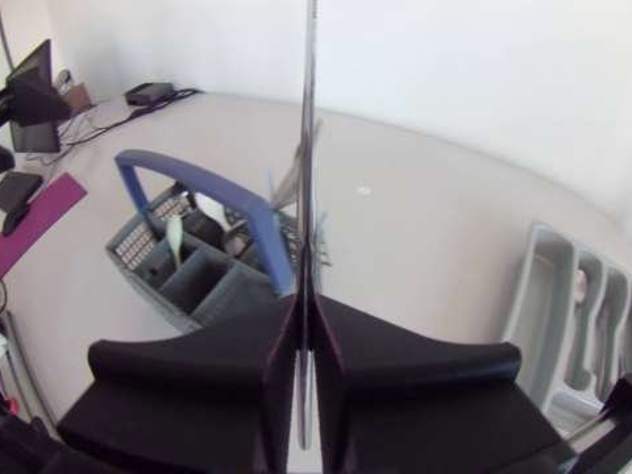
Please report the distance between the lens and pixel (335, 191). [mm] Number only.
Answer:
524
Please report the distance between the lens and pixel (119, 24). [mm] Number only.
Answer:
904
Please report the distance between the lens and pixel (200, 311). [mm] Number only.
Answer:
252
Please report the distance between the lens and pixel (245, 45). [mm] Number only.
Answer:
737
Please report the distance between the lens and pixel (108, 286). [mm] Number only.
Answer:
397
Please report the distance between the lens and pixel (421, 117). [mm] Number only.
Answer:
639
